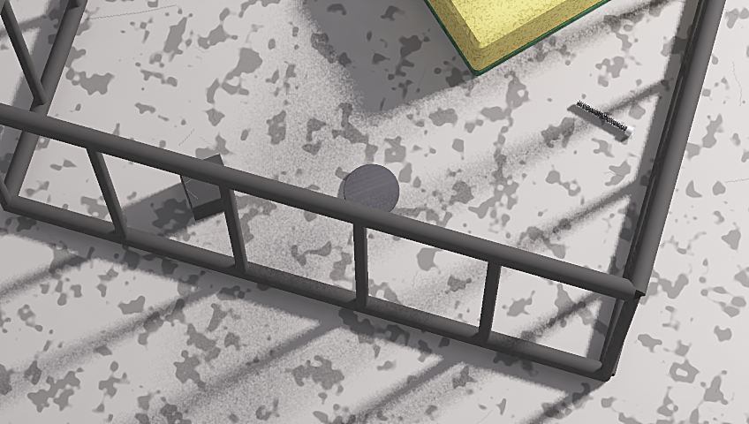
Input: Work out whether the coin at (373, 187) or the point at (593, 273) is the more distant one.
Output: The coin at (373, 187), I'd say.
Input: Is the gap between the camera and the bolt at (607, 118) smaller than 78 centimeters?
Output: no
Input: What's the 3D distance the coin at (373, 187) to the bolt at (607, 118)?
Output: Looks like 10.5 centimeters.
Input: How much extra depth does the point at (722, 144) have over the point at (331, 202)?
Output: Close to 14.7 centimeters.
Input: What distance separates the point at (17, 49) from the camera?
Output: 97.9 centimeters.
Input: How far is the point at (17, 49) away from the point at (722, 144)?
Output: About 30.1 centimeters.
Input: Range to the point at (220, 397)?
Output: About 101.2 centimeters.
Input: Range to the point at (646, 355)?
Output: Close to 101.7 centimeters.
